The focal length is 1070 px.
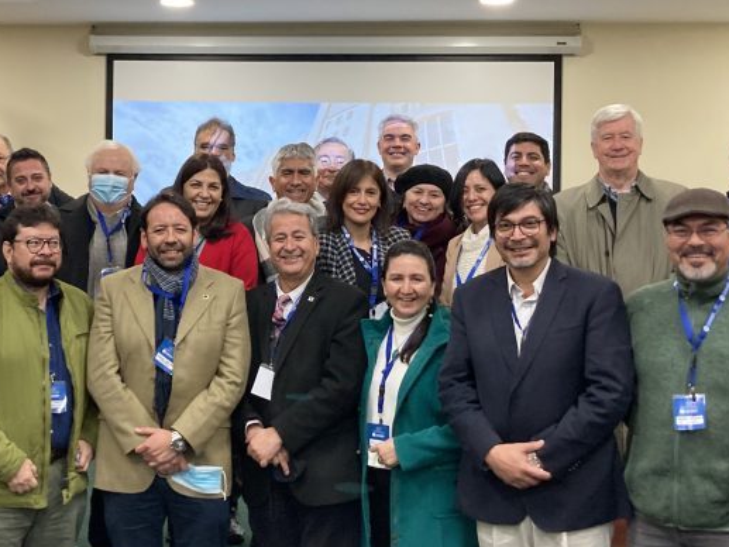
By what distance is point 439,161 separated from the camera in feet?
28.7

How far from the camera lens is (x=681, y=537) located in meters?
2.93

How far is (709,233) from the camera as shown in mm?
2845

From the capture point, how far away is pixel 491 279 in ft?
9.94

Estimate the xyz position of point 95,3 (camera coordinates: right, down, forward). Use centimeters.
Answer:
(-194, -195, 747)

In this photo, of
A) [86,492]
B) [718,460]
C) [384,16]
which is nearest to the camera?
[718,460]

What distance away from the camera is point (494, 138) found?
8.71 m

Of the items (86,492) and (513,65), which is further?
(513,65)

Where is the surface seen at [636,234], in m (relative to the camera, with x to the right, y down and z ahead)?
(0.87, -0.13, 3.58)

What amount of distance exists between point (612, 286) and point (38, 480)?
1.69m

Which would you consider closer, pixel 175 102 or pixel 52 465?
pixel 52 465

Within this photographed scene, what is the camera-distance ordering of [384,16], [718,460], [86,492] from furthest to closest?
[384,16] > [86,492] > [718,460]

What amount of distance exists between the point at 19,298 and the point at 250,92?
574 centimetres

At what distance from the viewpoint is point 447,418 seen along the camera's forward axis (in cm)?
306

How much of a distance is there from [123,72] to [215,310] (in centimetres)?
575

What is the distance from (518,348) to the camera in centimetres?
295

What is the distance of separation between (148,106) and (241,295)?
5.65m

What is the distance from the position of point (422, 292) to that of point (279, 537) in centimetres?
85

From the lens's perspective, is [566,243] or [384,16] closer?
[566,243]

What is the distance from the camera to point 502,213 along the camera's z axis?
2950 millimetres

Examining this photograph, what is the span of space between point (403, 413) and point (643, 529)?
2.27ft

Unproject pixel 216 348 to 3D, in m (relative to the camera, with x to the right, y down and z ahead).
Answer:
(-0.44, 0.22, 3.15)

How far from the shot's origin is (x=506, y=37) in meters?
8.42
